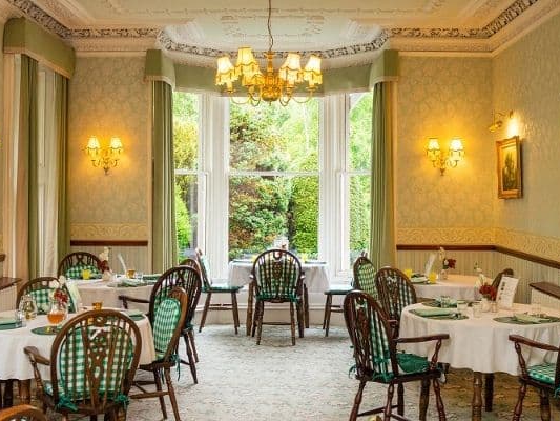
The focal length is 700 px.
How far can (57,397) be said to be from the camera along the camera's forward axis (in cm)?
404

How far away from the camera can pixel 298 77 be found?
22.7 ft

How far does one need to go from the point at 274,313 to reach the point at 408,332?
14.2 feet

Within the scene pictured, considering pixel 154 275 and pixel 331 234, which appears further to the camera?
pixel 331 234

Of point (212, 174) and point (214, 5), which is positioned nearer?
point (214, 5)

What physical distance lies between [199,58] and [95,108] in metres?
1.80

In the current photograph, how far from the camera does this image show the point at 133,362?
423cm

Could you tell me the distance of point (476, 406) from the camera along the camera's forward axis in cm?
500

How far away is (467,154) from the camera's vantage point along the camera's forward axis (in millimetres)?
8643

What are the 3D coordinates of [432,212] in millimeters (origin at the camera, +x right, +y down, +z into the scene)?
(1889, 20, 8659)

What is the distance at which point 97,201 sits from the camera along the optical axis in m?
8.67

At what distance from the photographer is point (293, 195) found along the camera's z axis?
10138 mm

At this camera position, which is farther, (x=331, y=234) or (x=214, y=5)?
(x=331, y=234)

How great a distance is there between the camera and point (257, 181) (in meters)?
10.1

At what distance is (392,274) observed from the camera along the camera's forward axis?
672 centimetres

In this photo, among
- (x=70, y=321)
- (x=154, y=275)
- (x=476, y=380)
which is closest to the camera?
(x=70, y=321)

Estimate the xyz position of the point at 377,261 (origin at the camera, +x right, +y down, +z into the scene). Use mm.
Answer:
(1232, 643, 8796)

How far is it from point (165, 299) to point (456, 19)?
503 centimetres

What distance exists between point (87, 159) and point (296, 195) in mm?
3057

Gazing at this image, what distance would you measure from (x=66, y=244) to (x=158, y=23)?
290 cm

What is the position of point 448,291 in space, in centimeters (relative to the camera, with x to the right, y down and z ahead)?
(171, 82, 711)

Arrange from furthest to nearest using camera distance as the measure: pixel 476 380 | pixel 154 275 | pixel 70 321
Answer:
pixel 154 275
pixel 476 380
pixel 70 321

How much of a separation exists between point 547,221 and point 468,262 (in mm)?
1881
